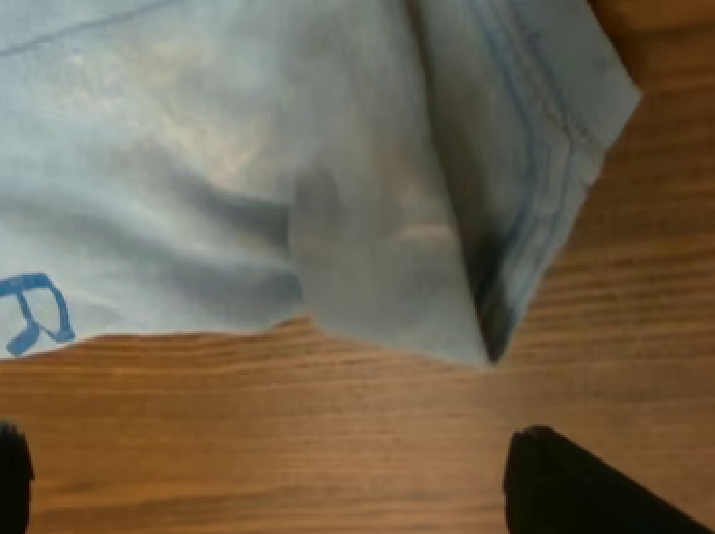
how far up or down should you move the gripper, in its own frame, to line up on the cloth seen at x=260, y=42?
4.2 centimetres up
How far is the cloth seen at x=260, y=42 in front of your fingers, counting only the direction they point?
about 9.1 centimetres
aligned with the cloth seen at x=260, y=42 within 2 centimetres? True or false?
false
